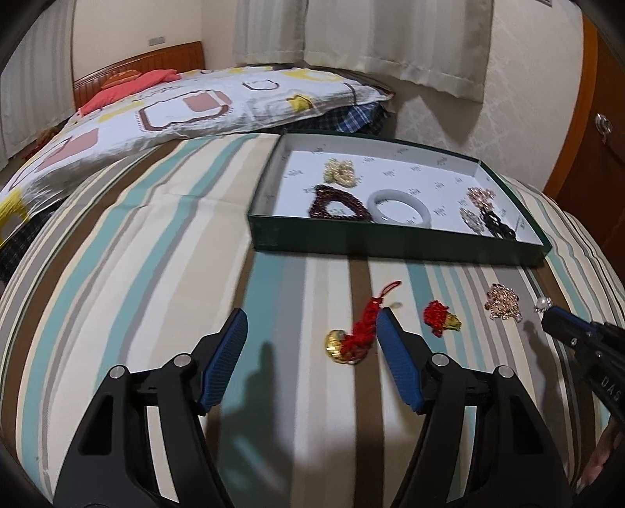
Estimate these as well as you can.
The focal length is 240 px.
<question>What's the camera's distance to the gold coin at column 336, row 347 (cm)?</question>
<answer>13.5</answer>
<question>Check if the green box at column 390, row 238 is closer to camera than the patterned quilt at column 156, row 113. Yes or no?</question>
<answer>Yes</answer>
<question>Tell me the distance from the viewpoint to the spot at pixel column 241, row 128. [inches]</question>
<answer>21.2</answer>
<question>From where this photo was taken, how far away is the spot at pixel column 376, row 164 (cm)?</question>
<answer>31.7</answer>
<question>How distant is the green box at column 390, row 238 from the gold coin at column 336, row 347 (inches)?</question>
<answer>3.6</answer>
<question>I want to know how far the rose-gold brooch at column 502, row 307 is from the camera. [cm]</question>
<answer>15.9</answer>
